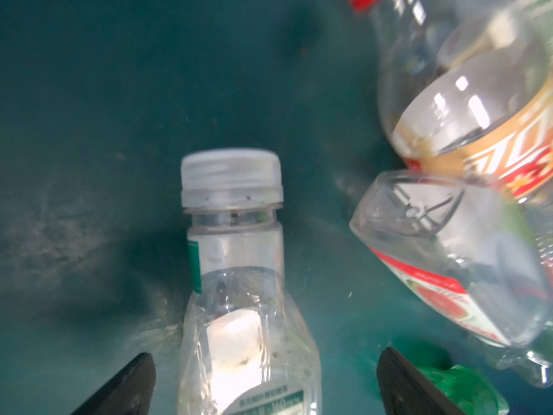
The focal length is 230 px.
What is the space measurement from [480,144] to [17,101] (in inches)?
6.94

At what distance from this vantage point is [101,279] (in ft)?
0.317

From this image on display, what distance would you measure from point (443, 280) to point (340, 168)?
7.2 centimetres

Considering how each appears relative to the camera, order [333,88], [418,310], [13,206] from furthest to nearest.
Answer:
[418,310]
[333,88]
[13,206]

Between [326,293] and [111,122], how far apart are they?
145 mm

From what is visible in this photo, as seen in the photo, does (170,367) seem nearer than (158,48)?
No

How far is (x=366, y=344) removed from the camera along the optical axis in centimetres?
18.0

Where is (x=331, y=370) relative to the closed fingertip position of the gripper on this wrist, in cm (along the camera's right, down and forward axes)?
(4.7, 5.7, 7.9)

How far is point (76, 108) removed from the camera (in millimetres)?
85

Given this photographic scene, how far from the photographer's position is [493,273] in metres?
0.103

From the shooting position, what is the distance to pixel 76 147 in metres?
0.087

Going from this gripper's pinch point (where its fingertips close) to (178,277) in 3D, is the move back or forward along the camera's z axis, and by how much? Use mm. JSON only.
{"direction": "forward", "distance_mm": 21}

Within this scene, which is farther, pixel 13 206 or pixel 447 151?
pixel 447 151

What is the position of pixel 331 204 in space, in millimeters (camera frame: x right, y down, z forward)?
(33, -1, 143)

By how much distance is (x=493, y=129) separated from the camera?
10.0cm

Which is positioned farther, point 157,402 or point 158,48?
point 157,402

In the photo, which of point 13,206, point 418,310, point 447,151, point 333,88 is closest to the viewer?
point 13,206

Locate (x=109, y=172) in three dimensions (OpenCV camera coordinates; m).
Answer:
(-0.069, -0.013, 0.093)

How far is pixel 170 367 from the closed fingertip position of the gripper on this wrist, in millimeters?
61

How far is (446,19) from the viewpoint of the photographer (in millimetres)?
97

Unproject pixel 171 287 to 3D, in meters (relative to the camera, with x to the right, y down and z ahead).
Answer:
(-0.053, 0.038, 0.110)

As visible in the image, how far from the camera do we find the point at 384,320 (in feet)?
0.602

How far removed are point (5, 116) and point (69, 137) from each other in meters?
0.018

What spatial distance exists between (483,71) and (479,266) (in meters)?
0.072

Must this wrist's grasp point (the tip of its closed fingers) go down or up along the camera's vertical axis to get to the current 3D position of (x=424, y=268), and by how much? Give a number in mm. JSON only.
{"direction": "up", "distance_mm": 32}

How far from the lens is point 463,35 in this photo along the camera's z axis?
0.320ft
